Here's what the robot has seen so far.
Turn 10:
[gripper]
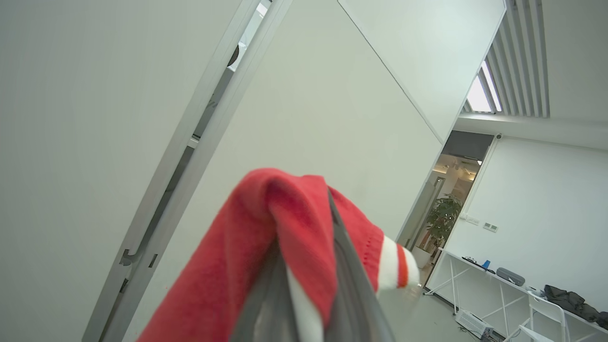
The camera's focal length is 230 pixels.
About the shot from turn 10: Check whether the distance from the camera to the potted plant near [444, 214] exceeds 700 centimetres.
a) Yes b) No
b
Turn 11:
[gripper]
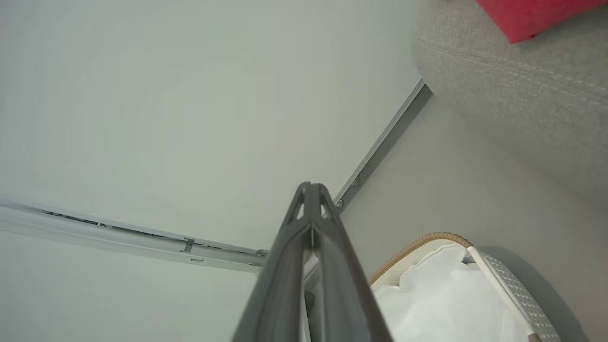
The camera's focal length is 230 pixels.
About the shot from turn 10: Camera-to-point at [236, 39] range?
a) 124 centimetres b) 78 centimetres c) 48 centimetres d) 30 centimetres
c
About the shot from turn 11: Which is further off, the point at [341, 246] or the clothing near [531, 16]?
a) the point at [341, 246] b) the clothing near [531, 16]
b
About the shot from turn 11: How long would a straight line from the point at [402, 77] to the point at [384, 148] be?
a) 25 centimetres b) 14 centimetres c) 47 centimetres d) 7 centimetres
a
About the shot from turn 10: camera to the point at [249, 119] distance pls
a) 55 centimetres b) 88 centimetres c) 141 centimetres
a
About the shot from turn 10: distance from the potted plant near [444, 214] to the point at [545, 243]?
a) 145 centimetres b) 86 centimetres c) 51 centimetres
a
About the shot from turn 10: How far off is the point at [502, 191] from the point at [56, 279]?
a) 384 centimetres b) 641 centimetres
a
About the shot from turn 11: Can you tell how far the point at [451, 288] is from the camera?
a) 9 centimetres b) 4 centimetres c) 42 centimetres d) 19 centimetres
c
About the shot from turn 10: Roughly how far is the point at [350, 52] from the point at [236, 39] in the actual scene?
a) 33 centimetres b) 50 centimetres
a
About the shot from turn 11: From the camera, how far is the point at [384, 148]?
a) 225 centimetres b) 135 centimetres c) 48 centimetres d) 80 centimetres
d
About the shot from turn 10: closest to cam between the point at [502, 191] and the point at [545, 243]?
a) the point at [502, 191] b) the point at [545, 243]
b
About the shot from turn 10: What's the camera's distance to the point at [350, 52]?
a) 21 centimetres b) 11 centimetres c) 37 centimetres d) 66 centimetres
d
